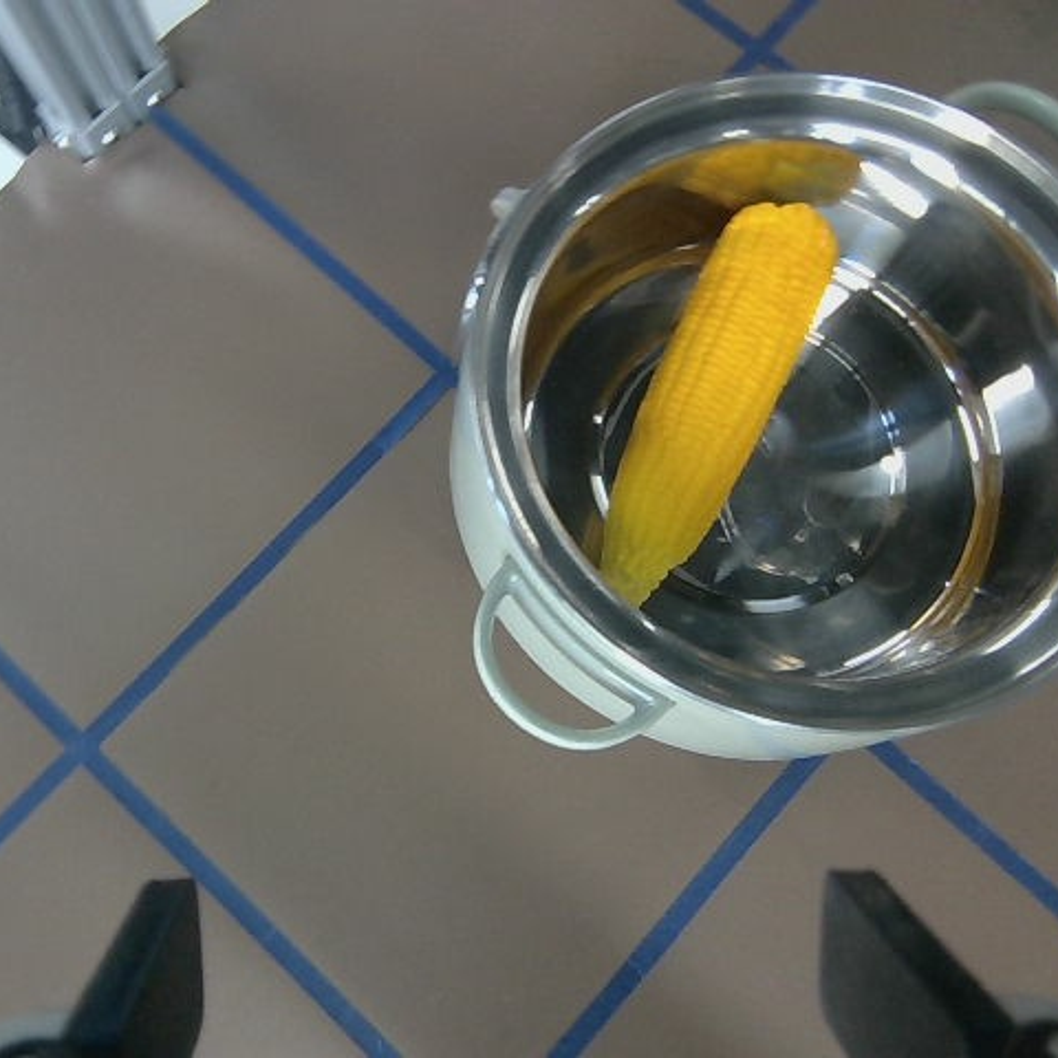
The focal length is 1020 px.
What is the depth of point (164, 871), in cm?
43.8
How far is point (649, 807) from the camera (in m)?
0.437
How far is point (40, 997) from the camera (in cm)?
42.7
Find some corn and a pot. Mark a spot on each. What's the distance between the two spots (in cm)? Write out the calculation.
Corn: at (732, 351), depth: about 38.3 cm
Pot: at (909, 560), depth: about 41.2 cm
Offset in the image plane: about 11.3 cm
Depth offset = 41.2 - 38.3 = 2.9 cm
Distance = sqrt(offset in the image plane^2 + depth offset^2) = sqrt(11.3^2 + 2.9^2) = 11.7 cm
